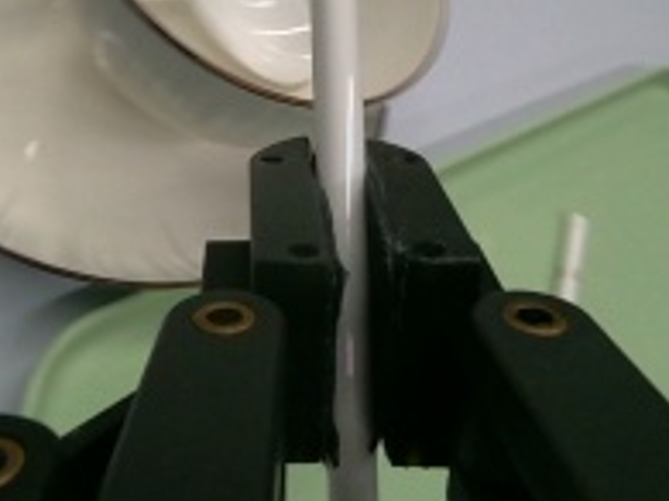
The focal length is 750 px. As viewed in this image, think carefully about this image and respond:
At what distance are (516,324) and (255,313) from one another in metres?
0.026

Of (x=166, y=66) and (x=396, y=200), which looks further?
(x=166, y=66)

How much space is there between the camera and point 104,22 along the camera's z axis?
0.177 metres

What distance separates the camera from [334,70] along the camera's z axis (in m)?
0.096

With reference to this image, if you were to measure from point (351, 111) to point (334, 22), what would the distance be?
0.012 meters

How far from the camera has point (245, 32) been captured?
0.738ft

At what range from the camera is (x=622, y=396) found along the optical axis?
6.7 centimetres

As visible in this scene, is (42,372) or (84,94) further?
(84,94)

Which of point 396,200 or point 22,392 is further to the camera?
point 22,392

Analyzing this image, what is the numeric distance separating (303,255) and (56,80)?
0.173 metres

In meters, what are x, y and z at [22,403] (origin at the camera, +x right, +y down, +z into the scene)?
(-0.085, 0.042, 0.198)

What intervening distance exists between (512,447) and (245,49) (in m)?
0.179

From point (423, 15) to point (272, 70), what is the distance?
4.9 cm

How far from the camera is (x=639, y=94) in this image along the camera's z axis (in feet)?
1.251

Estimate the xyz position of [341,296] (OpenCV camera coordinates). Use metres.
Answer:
(0.001, 0.005, 0.088)

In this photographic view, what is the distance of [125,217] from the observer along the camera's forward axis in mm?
216

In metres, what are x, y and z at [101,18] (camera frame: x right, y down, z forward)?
(-0.058, -0.058, 0.178)

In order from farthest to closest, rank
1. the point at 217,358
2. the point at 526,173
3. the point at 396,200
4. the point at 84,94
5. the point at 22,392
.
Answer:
the point at 526,173
the point at 84,94
the point at 22,392
the point at 396,200
the point at 217,358

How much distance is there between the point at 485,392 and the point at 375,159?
0.127 ft

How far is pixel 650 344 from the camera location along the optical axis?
0.329m

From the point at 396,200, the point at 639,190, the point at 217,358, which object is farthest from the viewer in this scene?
the point at 639,190

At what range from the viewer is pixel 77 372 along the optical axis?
205 mm

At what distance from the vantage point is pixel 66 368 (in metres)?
0.203
